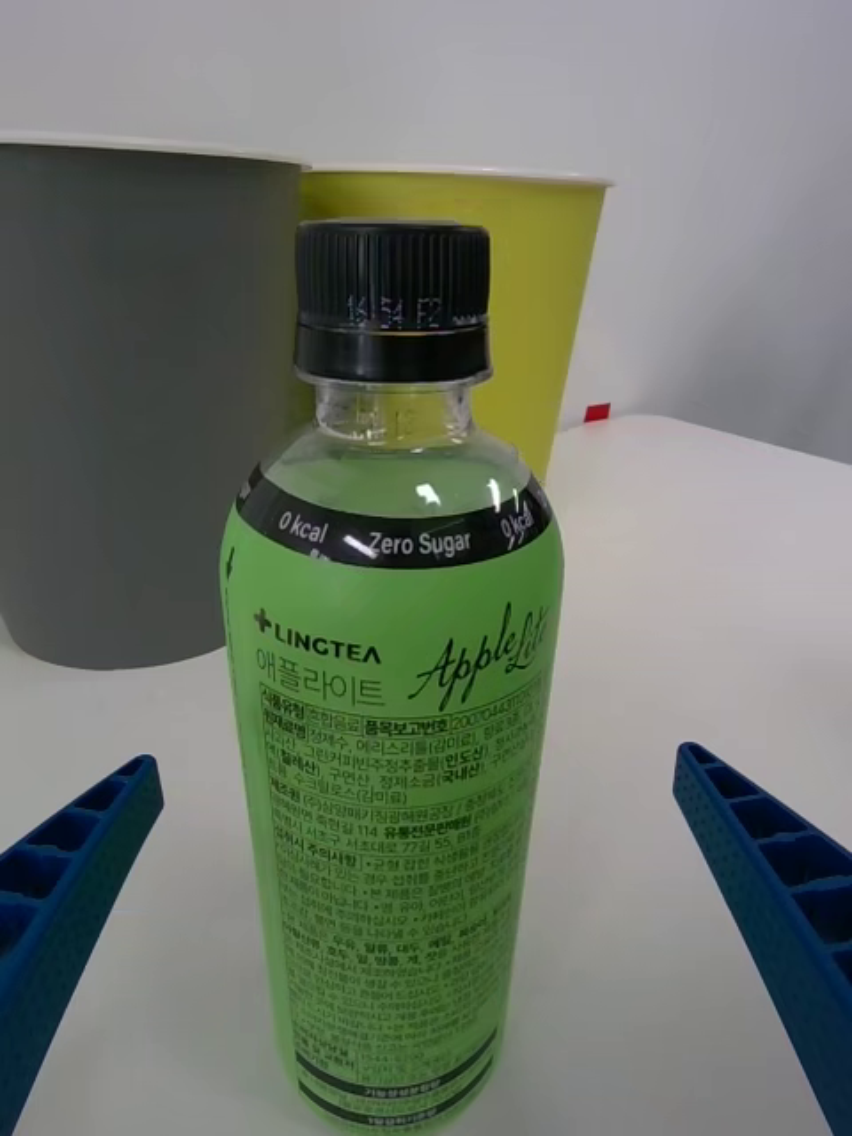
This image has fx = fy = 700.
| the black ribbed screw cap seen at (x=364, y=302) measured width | 3 centimeters |
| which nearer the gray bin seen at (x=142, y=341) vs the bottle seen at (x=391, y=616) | the bottle |
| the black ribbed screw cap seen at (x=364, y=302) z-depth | 10 centimeters |
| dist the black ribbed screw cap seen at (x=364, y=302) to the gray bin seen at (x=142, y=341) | 21 centimeters |
